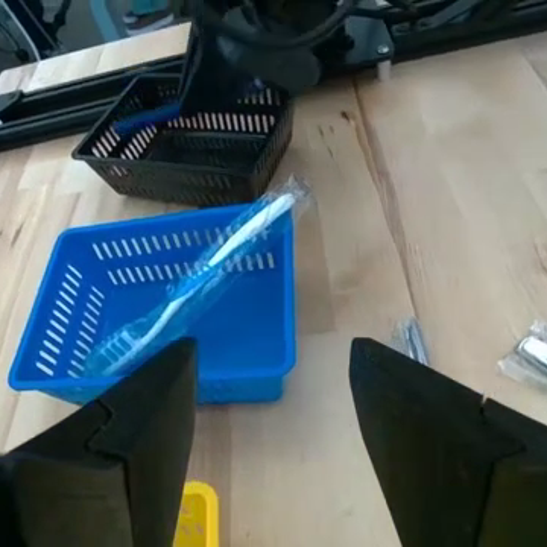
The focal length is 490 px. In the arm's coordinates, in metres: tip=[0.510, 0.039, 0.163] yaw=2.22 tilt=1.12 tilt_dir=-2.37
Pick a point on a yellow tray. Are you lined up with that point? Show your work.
Yellow tray: at (195, 503)
Spot straight below the gripper: below the image
Gap right in the image ~ -0.056 m
Gap up in the image ~ 0.010 m
Image right, in the arm's axes = (cos(yaw), sin(yaw)) = (cos(2.22), sin(2.22)) = (-0.605, 0.797)
Image up, in the arm's axes = (-sin(yaw), cos(yaw)) = (-0.797, -0.605)
Move = gap right * image right + gap up * image up = -0.056 * (-0.605, 0.797) + 0.010 * (-0.797, -0.605) = (0.026, -0.051) m
Target = tip + move = (0.510, 0.039) + (0.026, -0.051) = (0.536, -0.012) m
Length of the move = sqrt(0.026**2 + (-0.051)**2) = 0.057 m
Lined up (within 0.02 m)? 0.057 >= 0.02, so no
